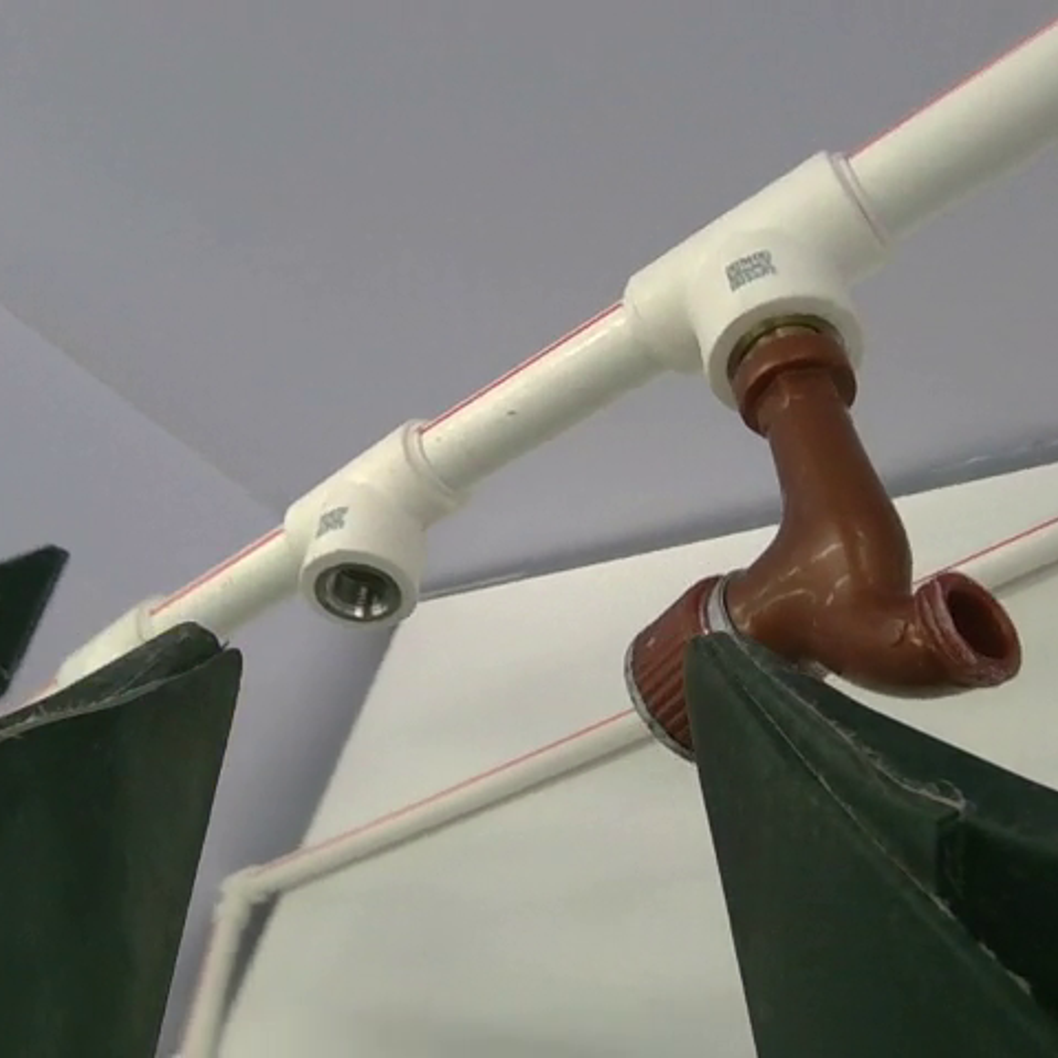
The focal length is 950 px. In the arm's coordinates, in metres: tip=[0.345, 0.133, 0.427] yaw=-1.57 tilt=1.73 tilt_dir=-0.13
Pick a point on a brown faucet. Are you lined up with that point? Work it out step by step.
Brown faucet: at (827, 605)
Where the gripper would land if it went straight down: below the image
Offset right in the image ≈ 0.044 m
Offset up in the image ≈ 0.026 m
Image right, in the arm's axes = (cos(yaw), sin(yaw)) = (cos(-1.57), sin(-1.57)) = (0.001, -1.000)
Image up, in the arm's axes = (-sin(yaw), cos(yaw)) = (1.000, 0.001)
Move = offset right * image right + offset up * image up = 0.044 * (0.001, -1.000) + 0.026 * (1.000, 0.001) = (0.026, -0.044) m
Goal = tip + move = (0.345, 0.133) + (0.026, -0.044) = (0.371, 0.089) m
Length of the move = sqrt(0.026^2 + (-0.044)^2) = 0.051 m
Lined up (within 0.02 m)? 0.051 >= 0.02, so no
